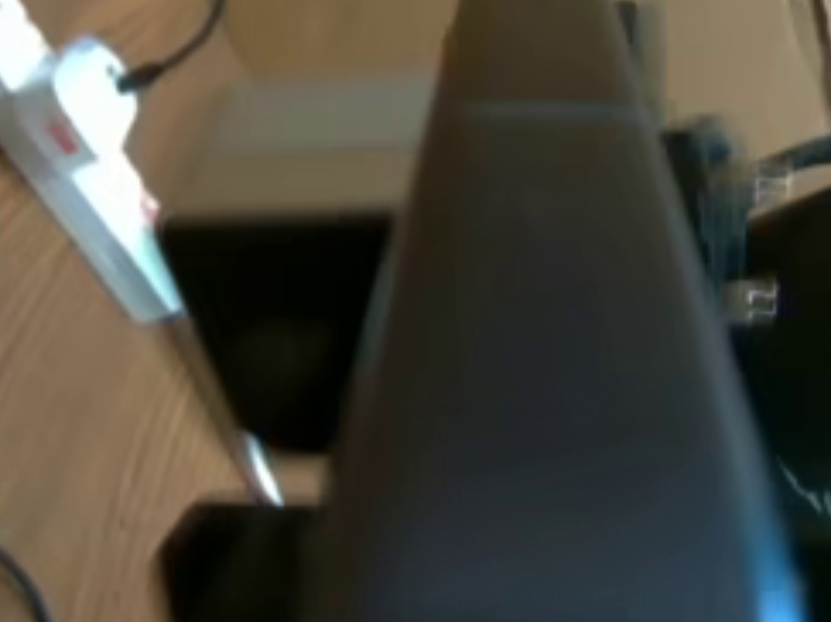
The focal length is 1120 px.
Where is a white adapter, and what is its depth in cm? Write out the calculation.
Position in the image: (49, 97)
Edge pixels: (22, 169), (125, 90)
Size in the image = sqrt((125 - 22)^2 + (169 - 90)^2) = 130 px
Real size ≈ 6.4 cm
Distance from the camera = focal length * real size / size in the image = 1120 * 6.4 / 130 = 55.1 cm
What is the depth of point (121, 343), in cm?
59.2
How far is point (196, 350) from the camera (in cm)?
66.9
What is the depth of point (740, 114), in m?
0.92
